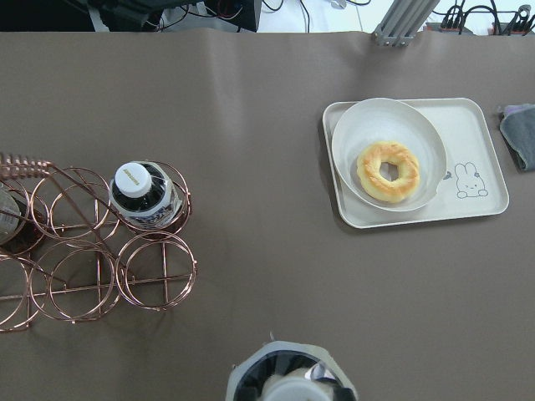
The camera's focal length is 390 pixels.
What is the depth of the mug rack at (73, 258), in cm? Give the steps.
Real size ≈ 20.0 cm
Edges: (98, 175), (98, 318)
Size in the image = 318 - 175 = 143 px
Depth = focal length * real size / size in the image = 390 * 20.0 / 143 = 54.5 cm
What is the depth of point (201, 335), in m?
0.522
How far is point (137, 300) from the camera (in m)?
0.521
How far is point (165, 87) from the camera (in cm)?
62.0
